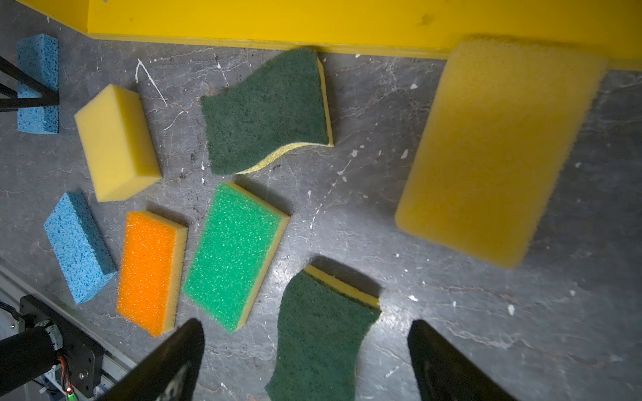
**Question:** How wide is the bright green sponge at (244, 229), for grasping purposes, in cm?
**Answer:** About 6.8 centimeters.

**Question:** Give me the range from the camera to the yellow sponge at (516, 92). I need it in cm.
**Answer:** It's 12.2 centimeters away.

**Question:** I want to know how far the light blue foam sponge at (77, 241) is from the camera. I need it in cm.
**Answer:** Somewhere near 29.2 centimeters.

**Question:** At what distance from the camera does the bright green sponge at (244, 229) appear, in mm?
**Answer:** 194 millimeters from the camera.

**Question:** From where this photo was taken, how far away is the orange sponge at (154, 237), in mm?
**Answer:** 234 millimeters or so.

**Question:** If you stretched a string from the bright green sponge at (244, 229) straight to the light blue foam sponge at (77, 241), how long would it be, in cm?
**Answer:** Roughly 26.4 centimeters in a straight line.

